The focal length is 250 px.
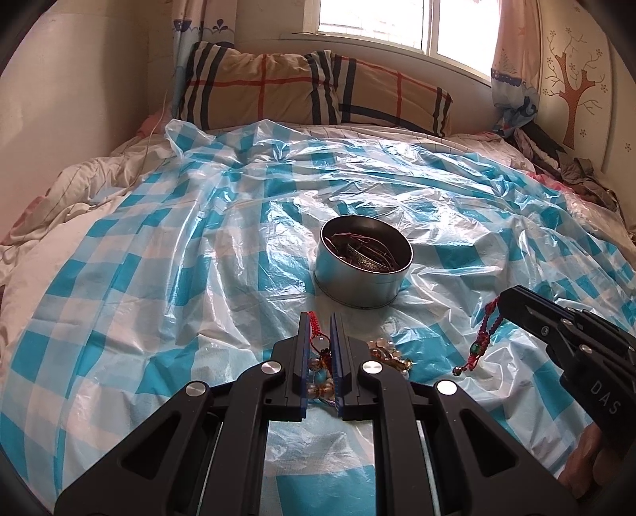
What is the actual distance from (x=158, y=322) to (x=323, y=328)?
0.159 m

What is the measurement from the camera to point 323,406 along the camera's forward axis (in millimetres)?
146

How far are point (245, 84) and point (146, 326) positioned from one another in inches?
34.78

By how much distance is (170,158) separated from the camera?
50.8 cm

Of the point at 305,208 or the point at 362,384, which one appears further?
the point at 305,208

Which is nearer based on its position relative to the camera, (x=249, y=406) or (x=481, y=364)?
(x=249, y=406)

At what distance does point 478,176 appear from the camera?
551 millimetres

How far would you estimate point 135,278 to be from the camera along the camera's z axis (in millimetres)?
219

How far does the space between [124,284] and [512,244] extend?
0.518m

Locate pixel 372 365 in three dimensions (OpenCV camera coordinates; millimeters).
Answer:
(20, 38, 80)

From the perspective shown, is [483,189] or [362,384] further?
[483,189]

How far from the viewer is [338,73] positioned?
79.5cm

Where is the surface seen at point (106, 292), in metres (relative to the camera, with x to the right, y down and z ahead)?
(-0.220, 0.036, 0.185)

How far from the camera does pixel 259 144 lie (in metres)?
0.614

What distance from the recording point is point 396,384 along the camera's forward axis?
0.070 metres

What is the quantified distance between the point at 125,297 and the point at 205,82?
2.872 feet

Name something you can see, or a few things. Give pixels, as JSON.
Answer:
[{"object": "red braided bracelet", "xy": [483, 337]}]

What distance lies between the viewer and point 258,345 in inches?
7.50
